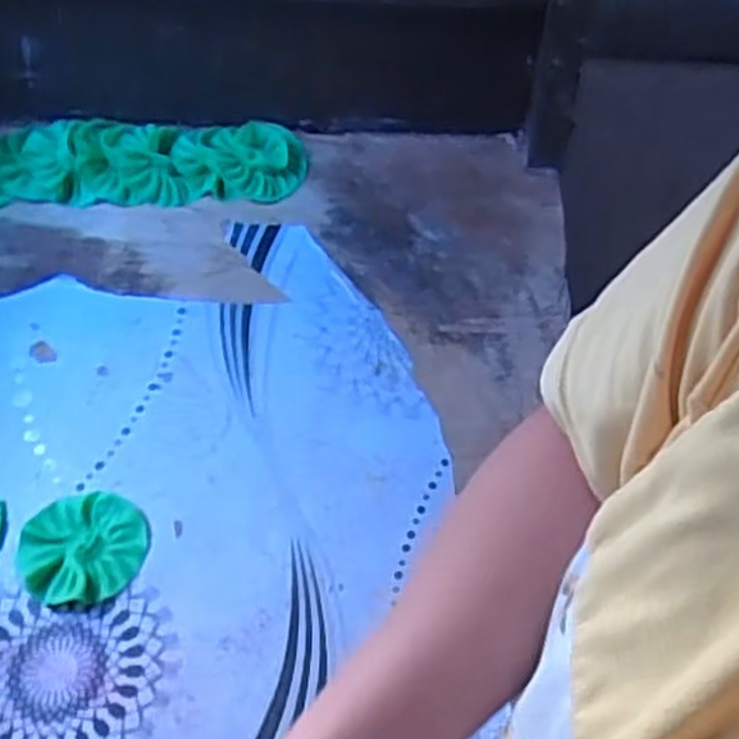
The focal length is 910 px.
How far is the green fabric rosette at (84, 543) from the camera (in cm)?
55.9
